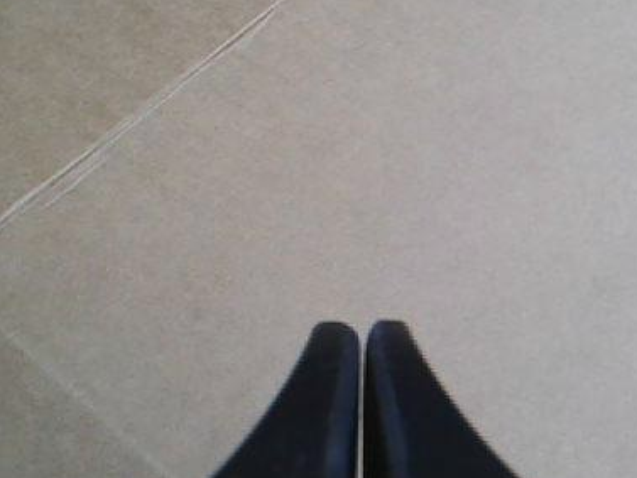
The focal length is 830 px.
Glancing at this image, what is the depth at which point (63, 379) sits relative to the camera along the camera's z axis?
0.26 meters

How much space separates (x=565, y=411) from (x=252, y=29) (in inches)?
7.50

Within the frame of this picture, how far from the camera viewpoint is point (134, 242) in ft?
0.92

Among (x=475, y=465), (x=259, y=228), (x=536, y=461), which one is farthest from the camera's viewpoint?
(x=259, y=228)

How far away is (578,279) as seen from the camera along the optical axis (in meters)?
0.27

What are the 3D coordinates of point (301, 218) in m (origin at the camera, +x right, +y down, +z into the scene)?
(-0.006, -0.007, 0.285)

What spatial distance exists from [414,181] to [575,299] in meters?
0.07

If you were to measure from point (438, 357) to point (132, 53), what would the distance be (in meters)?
0.17

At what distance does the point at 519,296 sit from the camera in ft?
0.88

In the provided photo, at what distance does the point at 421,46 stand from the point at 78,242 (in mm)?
151

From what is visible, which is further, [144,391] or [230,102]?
[230,102]

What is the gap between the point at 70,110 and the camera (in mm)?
313

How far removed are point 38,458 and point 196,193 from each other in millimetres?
97

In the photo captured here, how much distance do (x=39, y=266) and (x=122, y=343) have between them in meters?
0.04

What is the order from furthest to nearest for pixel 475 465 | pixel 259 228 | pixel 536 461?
pixel 259 228 > pixel 536 461 > pixel 475 465

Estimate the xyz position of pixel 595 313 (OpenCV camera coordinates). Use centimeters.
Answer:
(8.8, 2.3, 26.6)

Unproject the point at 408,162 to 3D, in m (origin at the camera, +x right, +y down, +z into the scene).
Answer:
(0.032, -0.027, 0.297)

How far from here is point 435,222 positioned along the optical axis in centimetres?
28.4

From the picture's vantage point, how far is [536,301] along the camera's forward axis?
0.27 m

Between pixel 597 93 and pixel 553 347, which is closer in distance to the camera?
pixel 553 347

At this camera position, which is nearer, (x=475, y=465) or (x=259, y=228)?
(x=475, y=465)

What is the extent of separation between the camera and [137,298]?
269 mm

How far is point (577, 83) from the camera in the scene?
317 mm
